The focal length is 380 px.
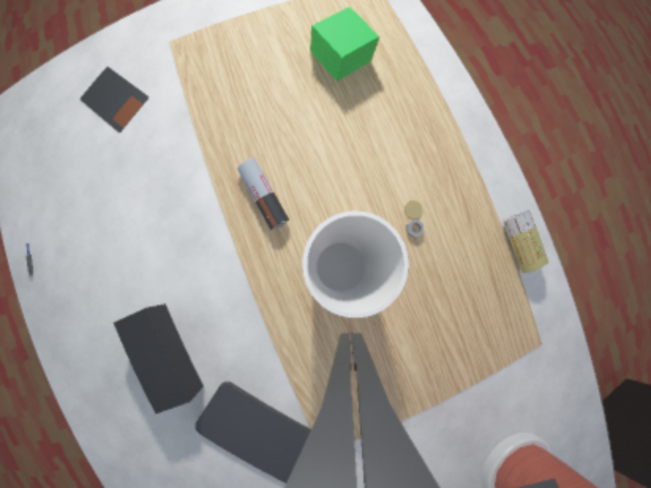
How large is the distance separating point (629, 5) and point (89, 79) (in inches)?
109.27

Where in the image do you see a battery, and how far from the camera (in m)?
(263, 193), 0.349 m

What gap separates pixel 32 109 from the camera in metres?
0.359

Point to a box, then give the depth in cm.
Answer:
[158,357], 30.0 cm

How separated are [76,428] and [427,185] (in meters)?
0.485

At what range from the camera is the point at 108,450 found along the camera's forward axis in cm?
33.5

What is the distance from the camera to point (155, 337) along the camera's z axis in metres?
0.301

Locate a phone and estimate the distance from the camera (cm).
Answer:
[253, 430], 34.2 cm

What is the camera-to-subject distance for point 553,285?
1.265 ft

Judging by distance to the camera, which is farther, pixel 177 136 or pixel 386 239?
pixel 177 136

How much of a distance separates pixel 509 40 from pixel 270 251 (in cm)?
157.6

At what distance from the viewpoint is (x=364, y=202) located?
0.376 meters

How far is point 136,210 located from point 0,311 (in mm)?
1364

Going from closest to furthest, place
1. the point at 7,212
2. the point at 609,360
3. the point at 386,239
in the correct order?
the point at 386,239 < the point at 7,212 < the point at 609,360

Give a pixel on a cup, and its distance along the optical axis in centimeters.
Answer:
(354, 264), 36.6 centimeters

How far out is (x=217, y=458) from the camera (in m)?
0.345

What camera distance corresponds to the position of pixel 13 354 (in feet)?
3.575

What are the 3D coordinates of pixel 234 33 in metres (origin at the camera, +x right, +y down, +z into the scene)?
(-0.106, -0.244, 0.383)

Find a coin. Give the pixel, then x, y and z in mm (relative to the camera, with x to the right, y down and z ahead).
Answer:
(413, 209), at (90, -35, 377)

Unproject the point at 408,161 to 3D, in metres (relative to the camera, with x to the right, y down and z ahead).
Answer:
(0.088, -0.086, 0.383)

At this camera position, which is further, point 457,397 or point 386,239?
point 457,397

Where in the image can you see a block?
(343, 43)

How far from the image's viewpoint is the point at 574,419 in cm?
37.5
